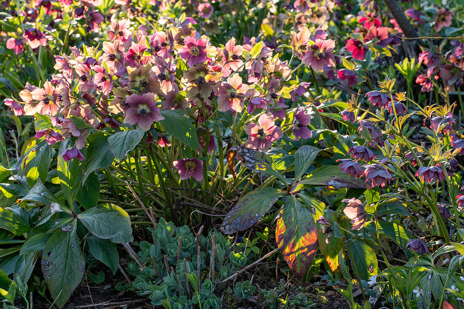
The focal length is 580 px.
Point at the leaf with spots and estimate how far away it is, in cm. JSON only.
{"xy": [296, 236], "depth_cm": 93.6}
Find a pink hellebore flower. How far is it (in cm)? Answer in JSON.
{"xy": [142, 110], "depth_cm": 92.9}
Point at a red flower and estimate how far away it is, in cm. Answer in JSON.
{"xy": [262, 133], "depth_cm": 102.7}
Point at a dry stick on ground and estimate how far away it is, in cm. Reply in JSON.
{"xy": [249, 266], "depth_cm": 95.8}
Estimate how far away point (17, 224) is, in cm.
100.1
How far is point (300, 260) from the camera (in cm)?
91.5
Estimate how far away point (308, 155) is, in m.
1.026
